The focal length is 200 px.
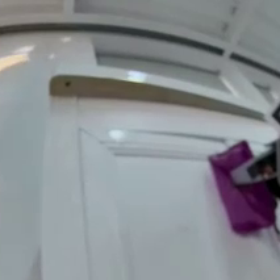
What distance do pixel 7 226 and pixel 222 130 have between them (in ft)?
2.47

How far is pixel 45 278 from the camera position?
6.01 inches

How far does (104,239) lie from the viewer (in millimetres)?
200

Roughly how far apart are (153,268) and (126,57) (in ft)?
7.41

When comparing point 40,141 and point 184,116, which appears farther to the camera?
point 40,141

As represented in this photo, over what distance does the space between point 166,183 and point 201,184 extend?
6.3 cm

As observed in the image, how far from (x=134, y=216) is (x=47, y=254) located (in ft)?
0.38

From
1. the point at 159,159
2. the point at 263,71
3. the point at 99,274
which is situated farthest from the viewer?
the point at 263,71

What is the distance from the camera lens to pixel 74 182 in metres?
0.24

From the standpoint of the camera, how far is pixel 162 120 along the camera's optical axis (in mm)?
389

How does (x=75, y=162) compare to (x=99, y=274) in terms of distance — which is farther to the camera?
(x=75, y=162)

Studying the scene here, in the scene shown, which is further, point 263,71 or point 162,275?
point 263,71

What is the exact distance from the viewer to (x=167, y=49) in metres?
2.29

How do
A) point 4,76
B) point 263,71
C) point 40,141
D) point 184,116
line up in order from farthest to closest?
point 263,71 → point 4,76 → point 40,141 → point 184,116

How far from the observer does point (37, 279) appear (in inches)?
18.97

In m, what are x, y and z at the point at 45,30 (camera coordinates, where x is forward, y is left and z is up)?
(1.946, 0.936, 1.180)

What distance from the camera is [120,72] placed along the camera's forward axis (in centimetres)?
40.1

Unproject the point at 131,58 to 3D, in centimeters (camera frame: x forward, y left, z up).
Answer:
(219.4, 7.9, 88.4)

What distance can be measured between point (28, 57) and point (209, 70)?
202.4 cm

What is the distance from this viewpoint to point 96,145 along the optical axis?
11.79 inches

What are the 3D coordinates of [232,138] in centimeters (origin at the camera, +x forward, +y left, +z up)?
(42.0, -19.8, 1.0)

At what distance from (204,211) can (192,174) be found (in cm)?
6.6

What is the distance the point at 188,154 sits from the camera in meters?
0.34
